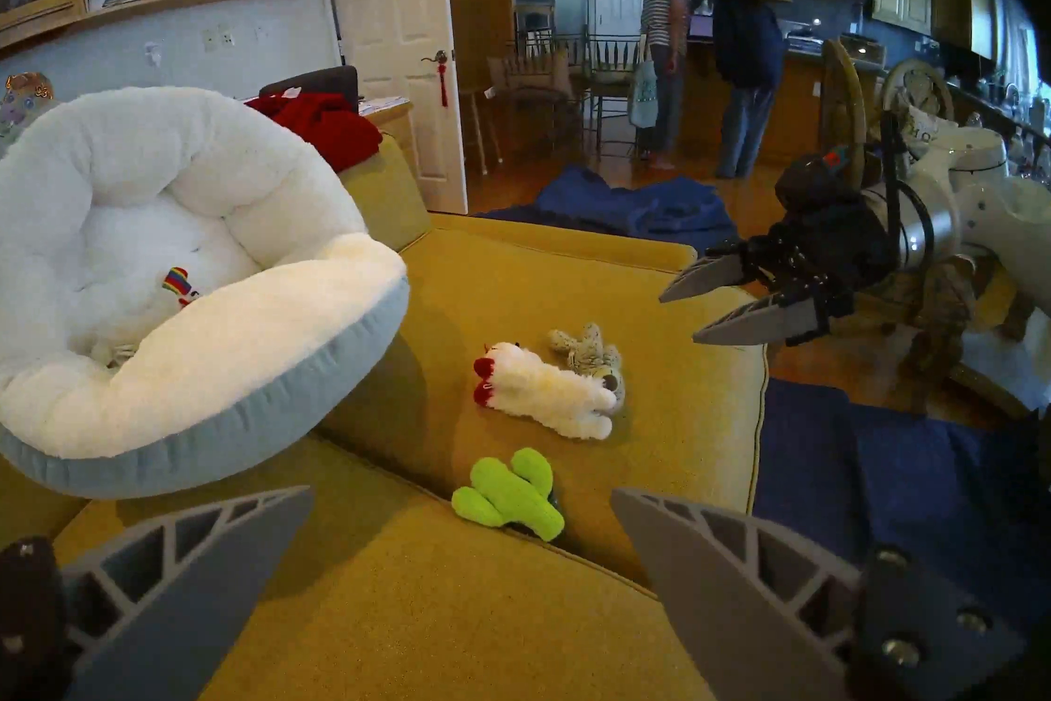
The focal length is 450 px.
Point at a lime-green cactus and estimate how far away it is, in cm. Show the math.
Position in the image: (504, 496)
Endpoints: (504, 524), (523, 448)
Size in pixels = sqrt((523 - 504)^2 + (524 - 448)^2) = 78 px
Physical size ≈ 7.9 cm
Distance from the camera = focal length * physical size / size in pixels = 450 * 7.9 / 78 = 45.6 cm
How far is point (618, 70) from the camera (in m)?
2.88
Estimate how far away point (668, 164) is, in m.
3.26
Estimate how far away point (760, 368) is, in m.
0.62
